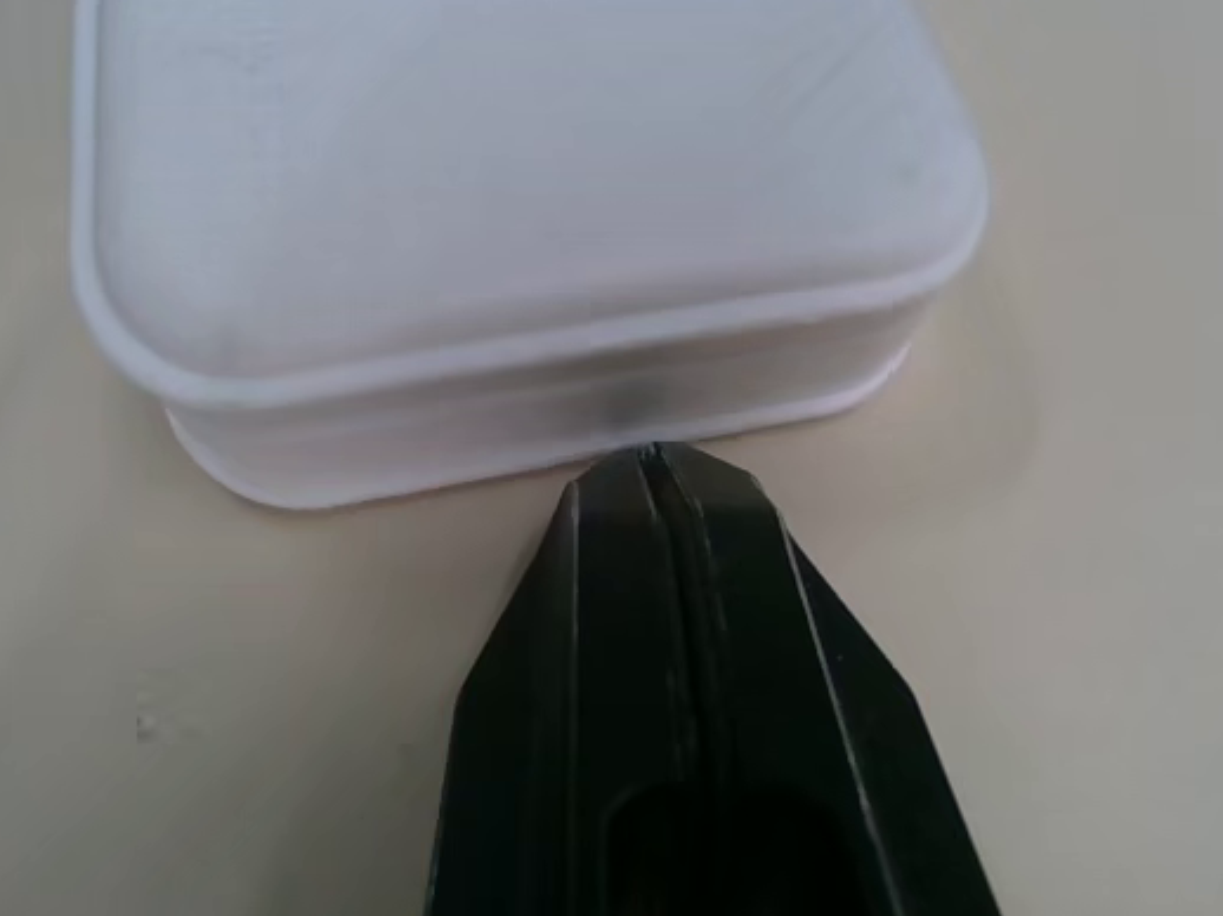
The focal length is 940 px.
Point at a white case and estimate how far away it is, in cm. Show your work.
Position in the image: (504, 154)
Edge pixels: (76, 172), (983, 172)
Apparent size = 983 - 76 = 907 px
Real size ≈ 8.5 cm
Distance = focal length × real size / apparent size = 940 × 8.5 / 907 = 8.8 cm
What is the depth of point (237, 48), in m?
0.091
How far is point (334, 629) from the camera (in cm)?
9.6
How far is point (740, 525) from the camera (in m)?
0.071
